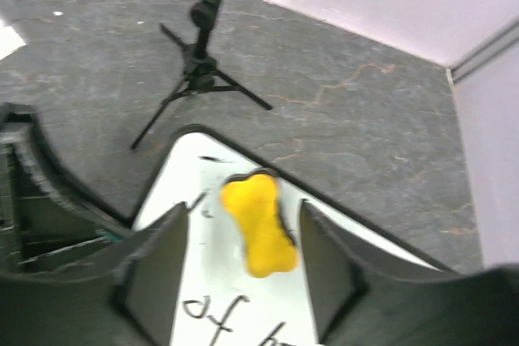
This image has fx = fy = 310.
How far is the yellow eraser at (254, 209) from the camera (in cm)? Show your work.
Actual size ≈ 6.8 cm
Edge pixels: (244, 174), (273, 272)
Apparent size = √((273 − 244)² + (272 − 174)²) = 102 px
Distance from the camera = focal length × actual size ÷ apparent size = 310 × 6.8 ÷ 102 = 20.7 cm
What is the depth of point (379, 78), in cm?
51.8
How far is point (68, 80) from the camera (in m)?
0.360
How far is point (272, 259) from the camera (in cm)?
20.4
